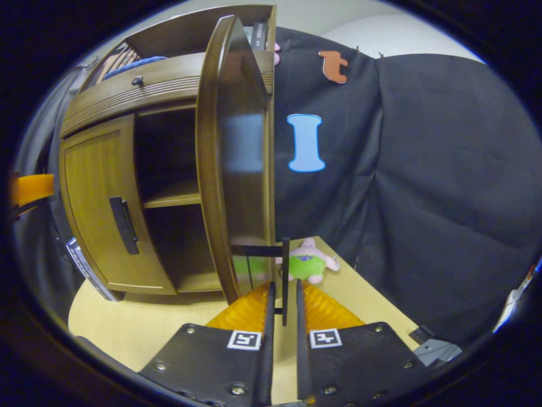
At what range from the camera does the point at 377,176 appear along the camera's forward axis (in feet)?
2.963

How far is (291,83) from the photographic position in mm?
673

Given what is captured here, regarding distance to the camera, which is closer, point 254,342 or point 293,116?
point 254,342

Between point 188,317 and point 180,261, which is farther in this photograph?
point 180,261

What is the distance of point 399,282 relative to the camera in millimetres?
786

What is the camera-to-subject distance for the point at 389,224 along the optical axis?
33.95 inches

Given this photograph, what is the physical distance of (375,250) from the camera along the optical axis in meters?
1.002

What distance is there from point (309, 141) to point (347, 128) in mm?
239

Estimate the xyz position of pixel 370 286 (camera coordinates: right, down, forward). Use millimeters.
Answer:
(343, 331, 503)

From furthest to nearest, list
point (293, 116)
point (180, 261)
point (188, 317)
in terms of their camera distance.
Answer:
point (293, 116), point (180, 261), point (188, 317)

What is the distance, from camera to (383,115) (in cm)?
77.3

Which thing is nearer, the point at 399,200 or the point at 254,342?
the point at 254,342

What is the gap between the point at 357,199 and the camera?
95.2cm

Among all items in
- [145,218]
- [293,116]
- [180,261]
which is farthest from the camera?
[293,116]

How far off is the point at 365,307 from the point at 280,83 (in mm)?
1049

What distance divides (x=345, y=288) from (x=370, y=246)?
0.654 m

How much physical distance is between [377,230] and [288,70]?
1137 millimetres

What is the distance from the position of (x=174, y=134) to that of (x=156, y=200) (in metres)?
0.347

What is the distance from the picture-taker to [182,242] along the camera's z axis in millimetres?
680

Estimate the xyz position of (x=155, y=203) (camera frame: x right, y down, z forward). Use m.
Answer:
(-0.249, -0.002, 0.334)

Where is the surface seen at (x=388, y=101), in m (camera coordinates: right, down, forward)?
(0.642, -0.660, 0.701)

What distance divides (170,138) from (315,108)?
651mm

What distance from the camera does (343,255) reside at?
1.083 m
